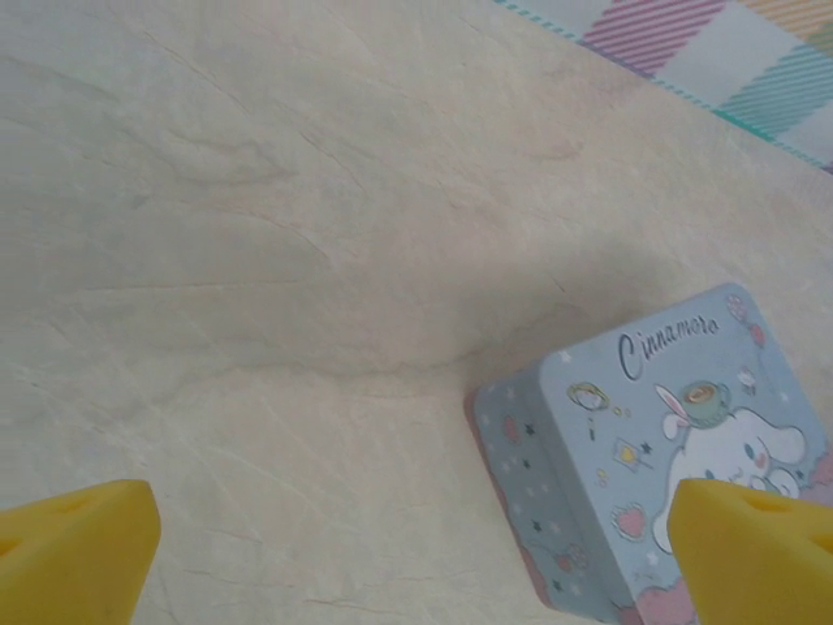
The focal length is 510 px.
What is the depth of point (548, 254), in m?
0.356
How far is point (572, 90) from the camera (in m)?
0.432
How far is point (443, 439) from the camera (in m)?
0.278
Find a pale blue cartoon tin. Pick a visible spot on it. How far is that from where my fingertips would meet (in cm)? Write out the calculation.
Where the fingertips would meet: at (413, 507), depth ~ 9.3 cm
Pale blue cartoon tin: at (683, 393), depth ~ 25.3 cm
Forward = object depth - fingertip depth = 25.3 - 9.3 = 16.0 cm
Right of the fingertips ~ 13.6 cm
Down from the fingertips ~ 0.5 cm
Total distance = sqrt(forward**2 + right**2 + down**2) = sqrt(16.0**2 + 13.6**2 + 0.5**2) = 21.0 cm
